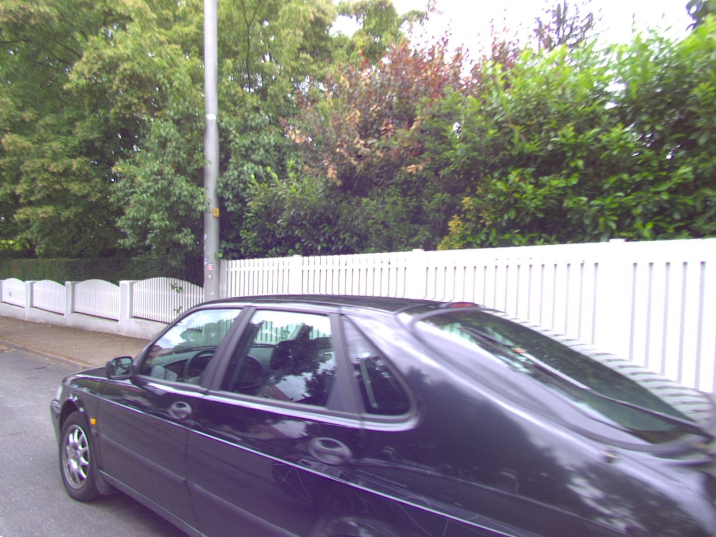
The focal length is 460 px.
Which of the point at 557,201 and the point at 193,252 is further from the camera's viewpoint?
the point at 193,252

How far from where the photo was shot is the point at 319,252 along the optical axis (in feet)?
24.1

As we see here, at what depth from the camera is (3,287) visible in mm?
16786

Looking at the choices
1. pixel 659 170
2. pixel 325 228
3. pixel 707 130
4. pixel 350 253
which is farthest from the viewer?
pixel 325 228

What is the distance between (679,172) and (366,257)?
3.45 metres

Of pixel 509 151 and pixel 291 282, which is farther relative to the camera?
pixel 291 282

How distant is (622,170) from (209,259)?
611 centimetres

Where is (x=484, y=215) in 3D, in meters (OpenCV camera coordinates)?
(1.52, -0.63, 5.76)

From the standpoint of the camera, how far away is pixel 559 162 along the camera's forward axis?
17.9ft

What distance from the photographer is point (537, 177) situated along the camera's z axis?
16.8 feet

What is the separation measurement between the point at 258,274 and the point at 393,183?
2914 mm

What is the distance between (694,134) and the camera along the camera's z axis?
15.1 feet

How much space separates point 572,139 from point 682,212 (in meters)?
1.27

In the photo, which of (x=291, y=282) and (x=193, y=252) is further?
(x=193, y=252)

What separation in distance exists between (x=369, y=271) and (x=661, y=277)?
3221mm

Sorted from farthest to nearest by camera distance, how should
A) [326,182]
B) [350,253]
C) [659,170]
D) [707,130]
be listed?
1. [326,182]
2. [350,253]
3. [659,170]
4. [707,130]

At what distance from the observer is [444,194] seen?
5.76 metres

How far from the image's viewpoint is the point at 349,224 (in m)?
6.82

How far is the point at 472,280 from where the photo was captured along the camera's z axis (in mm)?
5415

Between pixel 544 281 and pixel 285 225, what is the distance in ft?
14.4

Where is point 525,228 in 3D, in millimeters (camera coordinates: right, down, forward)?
(2027, -478, 5805)

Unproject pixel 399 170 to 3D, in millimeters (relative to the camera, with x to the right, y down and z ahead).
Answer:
(594, -1400, 6835)

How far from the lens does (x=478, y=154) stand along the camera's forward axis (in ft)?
17.7
